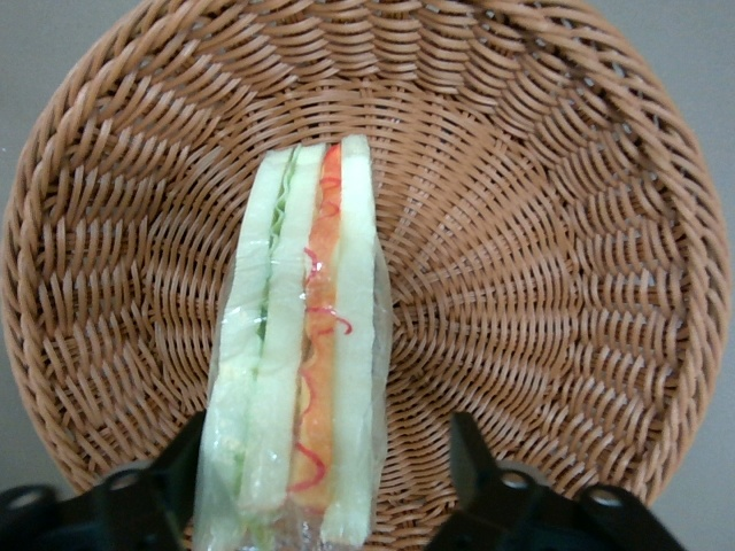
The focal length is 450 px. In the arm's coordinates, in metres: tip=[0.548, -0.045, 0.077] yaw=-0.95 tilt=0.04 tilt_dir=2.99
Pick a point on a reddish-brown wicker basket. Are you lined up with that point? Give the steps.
Reddish-brown wicker basket: pixel (551, 287)
Going straight down, the gripper lands at: (337, 424)
Gap right in the image ≈ 0.098 m
Gap up in the image ≈ 0.038 m
Image right, in the arm's axes = (cos(yaw), sin(yaw)) = (cos(-0.95), sin(-0.95)) = (0.582, -0.813)
Image up, in the arm's axes = (-sin(yaw), cos(yaw)) = (0.813, 0.582)
Move = gap right × image right + gap up × image up = 0.098 × (0.582, -0.813) + 0.038 × (0.813, 0.582) = (0.088, -0.058) m
Goal = tip + move = (0.548, -0.045) + (0.088, -0.058) = (0.636, -0.103) m
Length of the move = √(0.088² + (-0.058)²) = 0.105 m
Lined up (within 0.02 m)? 0.105 ≥ 0.02, so no
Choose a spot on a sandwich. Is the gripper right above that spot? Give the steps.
Sandwich: pixel (301, 346)
Going straight down, the gripper lands at: (337, 424)
Gap right in the image ≈ -0.008 m
Gap up in the image ≈ 0.037 m
Image right, in the arm's axes = (cos(yaw), sin(yaw)) = (cos(-0.95), sin(-0.95)) = (0.582, -0.813)
Image up, in the arm's axes = (-sin(yaw), cos(yaw)) = (0.813, 0.582)
Move = gap right × image right + gap up × image up = -0.008 × (0.582, -0.813) + 0.037 × (0.813, 0.582) = (0.025, 0.028) m
Goal = tip + move = (0.548, -0.045) + (0.025, 0.028) = (0.573, -0.017) m
Length of the move = √(0.025² + 0.028²) = 0.038 m
Lined up (within 0.02 m)? 0.038 ≥ 0.02, so no
